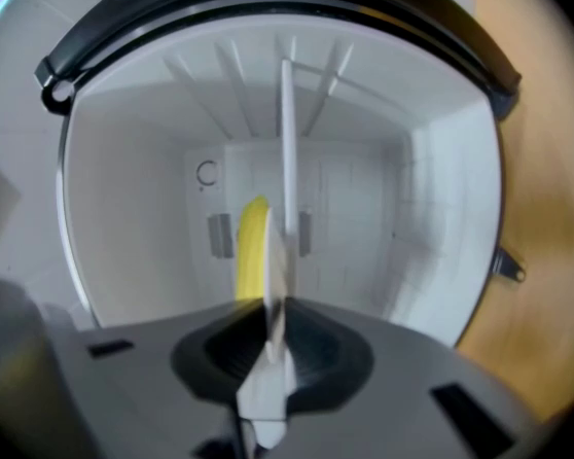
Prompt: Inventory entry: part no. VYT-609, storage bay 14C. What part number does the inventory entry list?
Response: The part number listed is VYT-609.

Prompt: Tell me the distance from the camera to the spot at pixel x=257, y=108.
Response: 140 mm

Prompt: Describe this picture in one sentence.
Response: A gripper reaches over an open white container with a thin upright divider, with a long yellow object near its fingers.

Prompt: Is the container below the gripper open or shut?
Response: Open at the top

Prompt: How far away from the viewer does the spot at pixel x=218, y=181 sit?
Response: 247 mm

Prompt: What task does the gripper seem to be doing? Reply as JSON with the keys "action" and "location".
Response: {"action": "placing an item in or picking it up from a container", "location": "white bin with a divider"}

